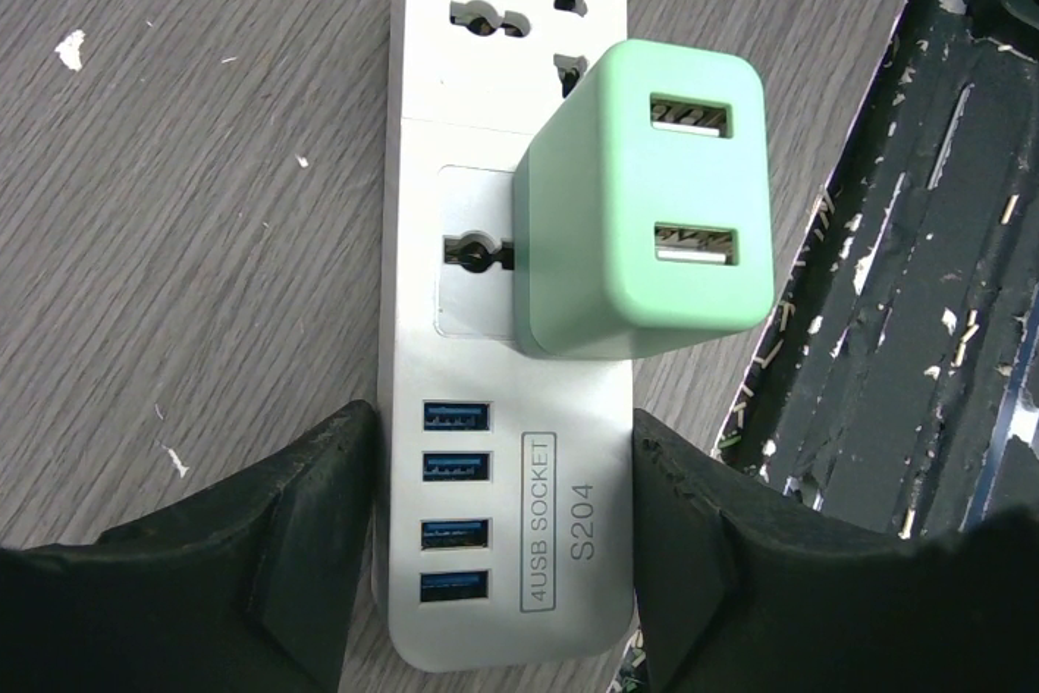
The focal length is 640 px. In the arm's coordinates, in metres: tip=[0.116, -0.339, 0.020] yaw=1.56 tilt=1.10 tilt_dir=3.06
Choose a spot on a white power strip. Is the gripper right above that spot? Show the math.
White power strip: at (512, 593)
Spot straight below the gripper: (495, 420)
Offset right in the image ≈ 0.001 m
Offset up in the image ≈ -0.035 m
Image right, in the arm's axes = (cos(yaw), sin(yaw)) = (cos(1.56), sin(1.56)) = (0.011, 1.000)
Image up, in the arm's axes = (-sin(yaw), cos(yaw)) = (-1.000, 0.011)
Move = offset right * image right + offset up * image up = 0.001 * (0.011, 1.000) + (-0.035) * (-1.000, 0.011) = (0.035, 0.001) m
Goal = tip + move = (0.116, -0.339) + (0.035, 0.001) = (0.151, -0.338) m
Length of the move = sqrt(0.035^2 + 0.001^2) = 0.035 m
Lined up (within 0.02 m)? 0.035 >= 0.02, so no
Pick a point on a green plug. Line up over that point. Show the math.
Green plug: at (642, 175)
Spot straight below the gripper: (495, 420)
Offset right in the image ≈ 0.011 m
Offset up in the image ≈ 0.024 m
Image right, in the arm's axes = (cos(yaw), sin(yaw)) = (cos(1.56), sin(1.56)) = (0.011, 1.000)
Image up, in the arm's axes = (-sin(yaw), cos(yaw)) = (-1.000, 0.011)
Move = offset right * image right + offset up * image up = 0.011 * (0.011, 1.000) + 0.024 * (-1.000, 0.011) = (-0.024, 0.011) m
Goal = tip + move = (0.116, -0.339) + (-0.024, 0.011) = (0.092, -0.328) m
Length of the move = sqrt((-0.024)^2 + 0.011^2) = 0.026 m
Lined up to begin with (within 0.02 m)? 0.026 >= 0.02, so no
